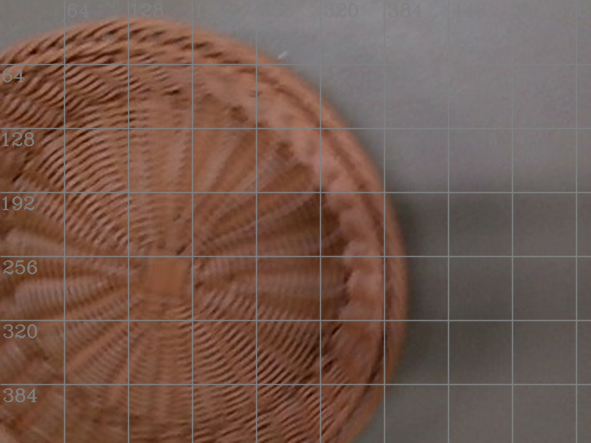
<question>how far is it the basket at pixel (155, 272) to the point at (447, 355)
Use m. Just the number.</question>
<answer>0.194</answer>
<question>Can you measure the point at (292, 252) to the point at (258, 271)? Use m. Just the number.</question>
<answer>0.025</answer>
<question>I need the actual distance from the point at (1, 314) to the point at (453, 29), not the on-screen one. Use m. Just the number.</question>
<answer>0.332</answer>
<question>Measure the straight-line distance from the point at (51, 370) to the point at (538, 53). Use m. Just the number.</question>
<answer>0.366</answer>
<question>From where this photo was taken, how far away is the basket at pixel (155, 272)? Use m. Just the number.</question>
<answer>0.450</answer>
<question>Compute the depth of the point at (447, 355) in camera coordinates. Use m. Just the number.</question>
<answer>0.443</answer>
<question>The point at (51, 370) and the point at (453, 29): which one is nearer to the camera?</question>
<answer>point at (453, 29)</answer>
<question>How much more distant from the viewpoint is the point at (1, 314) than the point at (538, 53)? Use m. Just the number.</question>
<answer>0.063</answer>
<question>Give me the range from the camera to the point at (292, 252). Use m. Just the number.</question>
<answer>0.432</answer>
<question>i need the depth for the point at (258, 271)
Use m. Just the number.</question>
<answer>0.439</answer>
